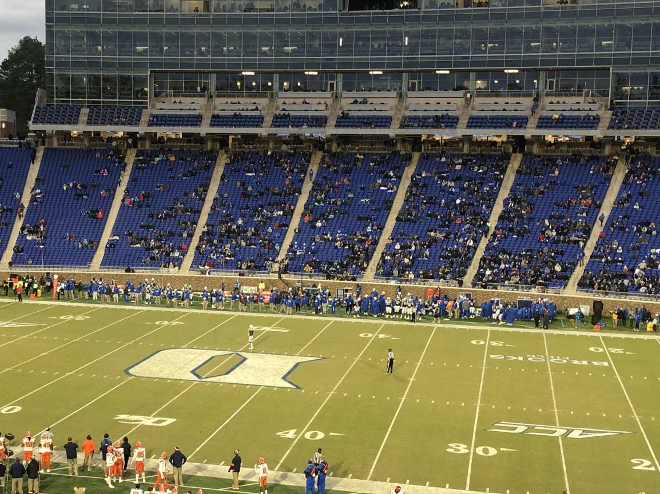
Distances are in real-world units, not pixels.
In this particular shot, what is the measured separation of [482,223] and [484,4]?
1613 centimetres

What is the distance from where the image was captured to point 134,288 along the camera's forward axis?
5245cm

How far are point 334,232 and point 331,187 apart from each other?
5.23 m

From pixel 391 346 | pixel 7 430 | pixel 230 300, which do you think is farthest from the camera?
pixel 230 300

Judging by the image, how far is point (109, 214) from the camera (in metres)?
59.3

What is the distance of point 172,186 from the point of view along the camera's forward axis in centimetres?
6179

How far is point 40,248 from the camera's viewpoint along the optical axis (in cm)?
5643

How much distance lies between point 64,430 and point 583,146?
46.0 m

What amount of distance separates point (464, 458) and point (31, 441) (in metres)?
10.9

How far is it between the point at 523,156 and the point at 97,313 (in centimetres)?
2987

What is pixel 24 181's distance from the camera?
203 ft

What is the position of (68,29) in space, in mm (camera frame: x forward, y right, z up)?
(66567, -18071, 15155)

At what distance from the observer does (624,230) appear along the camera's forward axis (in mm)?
54923

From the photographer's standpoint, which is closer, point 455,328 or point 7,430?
point 7,430

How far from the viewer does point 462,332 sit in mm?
44561

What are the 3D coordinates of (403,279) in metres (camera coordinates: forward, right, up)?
(52.68, 3.78, -1.74)

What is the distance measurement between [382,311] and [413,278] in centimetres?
425

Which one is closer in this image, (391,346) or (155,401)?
(155,401)

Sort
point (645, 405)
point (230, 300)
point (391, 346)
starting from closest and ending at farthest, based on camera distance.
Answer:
point (645, 405) < point (391, 346) < point (230, 300)

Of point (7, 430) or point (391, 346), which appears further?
point (391, 346)

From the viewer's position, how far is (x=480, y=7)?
64.7 m

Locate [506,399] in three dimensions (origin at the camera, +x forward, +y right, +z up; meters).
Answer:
(31.74, 5.47, -4.82)

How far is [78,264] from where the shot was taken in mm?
55529
